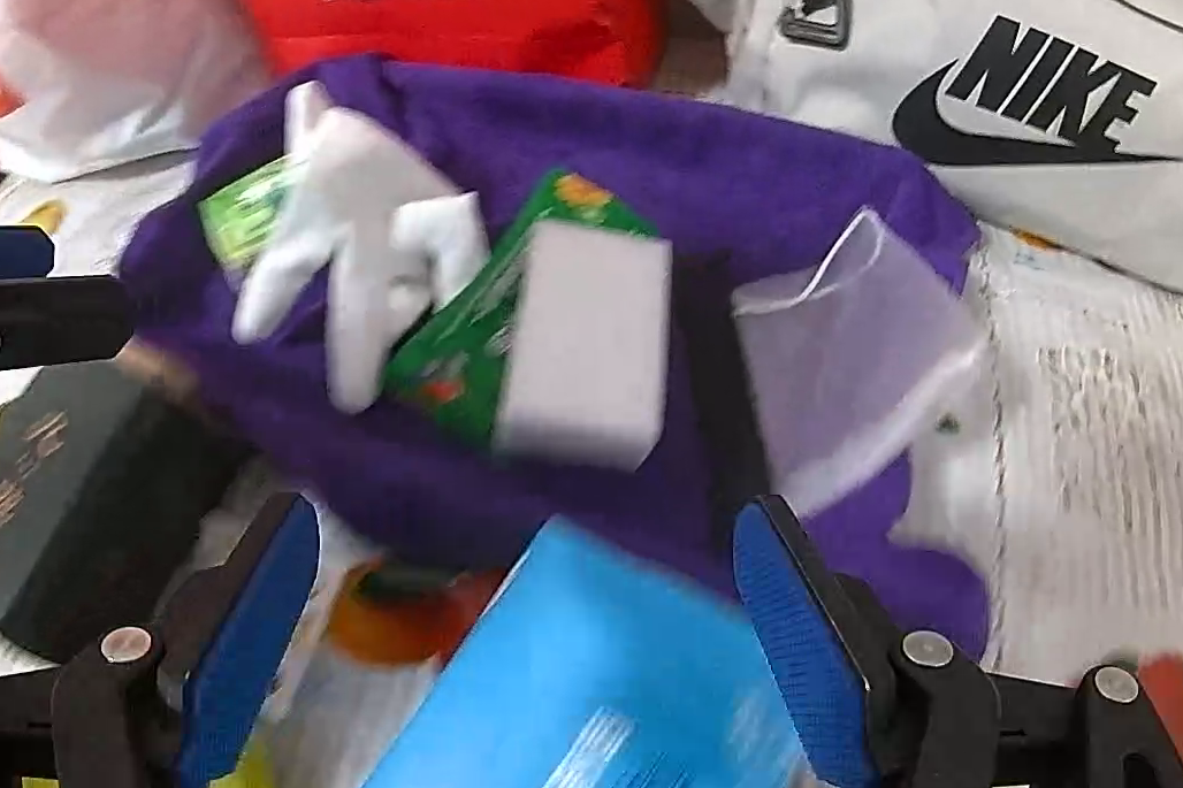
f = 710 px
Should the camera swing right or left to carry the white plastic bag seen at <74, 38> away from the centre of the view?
Right.
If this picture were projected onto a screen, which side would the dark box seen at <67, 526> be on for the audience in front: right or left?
Left.
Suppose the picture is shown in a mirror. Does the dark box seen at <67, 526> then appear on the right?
Yes.
